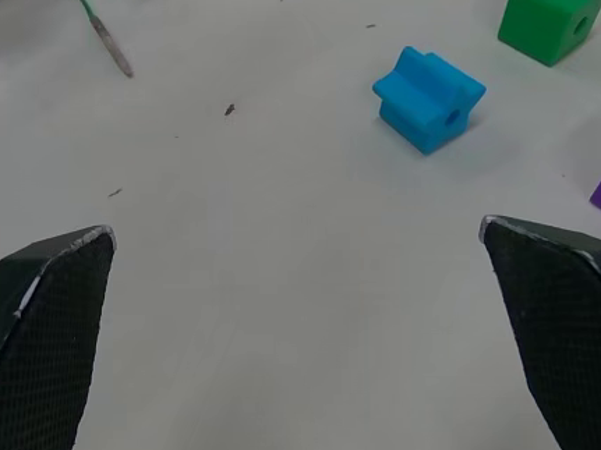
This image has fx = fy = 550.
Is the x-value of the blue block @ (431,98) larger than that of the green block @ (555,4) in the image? no
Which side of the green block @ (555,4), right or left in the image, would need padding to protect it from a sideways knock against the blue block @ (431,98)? left
